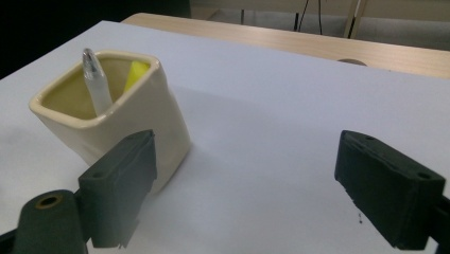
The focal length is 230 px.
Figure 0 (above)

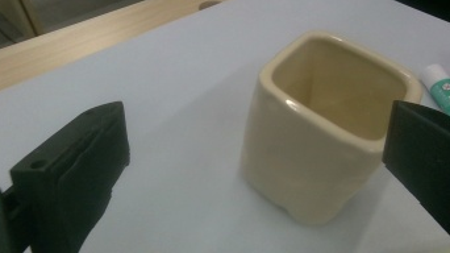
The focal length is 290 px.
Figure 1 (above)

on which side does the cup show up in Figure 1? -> Right
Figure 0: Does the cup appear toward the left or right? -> Left
